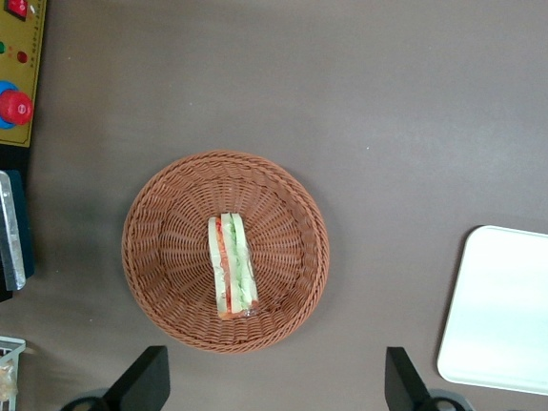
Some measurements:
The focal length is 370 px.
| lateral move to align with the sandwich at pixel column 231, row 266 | Left by 9 centimetres. |
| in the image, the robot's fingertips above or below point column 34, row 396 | Above. |
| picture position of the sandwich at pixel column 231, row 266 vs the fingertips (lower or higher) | Higher. |
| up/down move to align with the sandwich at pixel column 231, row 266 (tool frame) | Down by 5 centimetres. |
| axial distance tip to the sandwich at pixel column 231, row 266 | 32 centimetres. |
